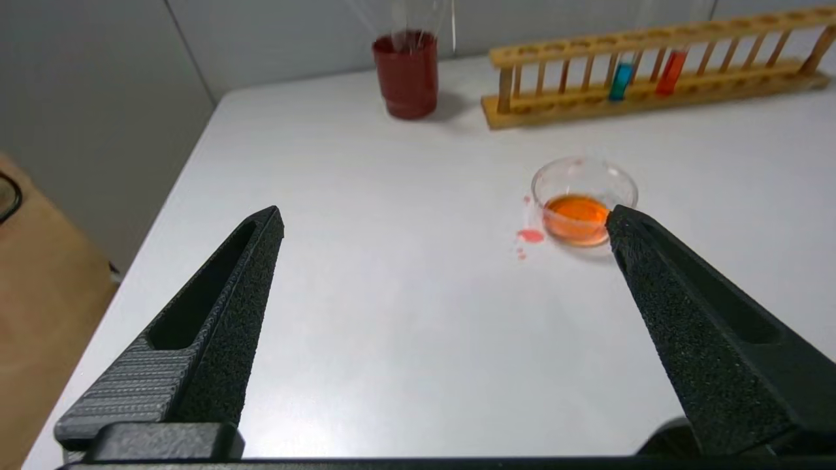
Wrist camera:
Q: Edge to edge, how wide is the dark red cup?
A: Looks like 7.4 centimeters.
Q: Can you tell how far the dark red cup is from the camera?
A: The dark red cup sits about 50.1 centimeters away.
